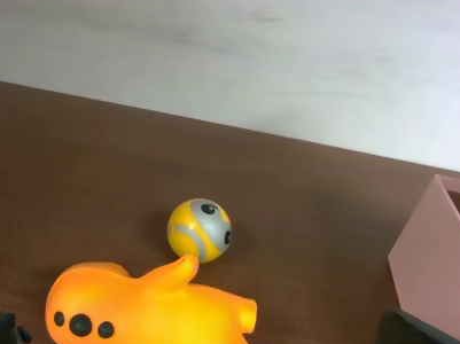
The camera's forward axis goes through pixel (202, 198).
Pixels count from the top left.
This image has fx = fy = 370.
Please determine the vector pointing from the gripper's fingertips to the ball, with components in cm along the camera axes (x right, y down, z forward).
(-0.2, -1.2, 21.1)
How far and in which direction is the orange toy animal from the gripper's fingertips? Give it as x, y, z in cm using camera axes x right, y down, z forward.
(-2.4, 3.9, 11.9)
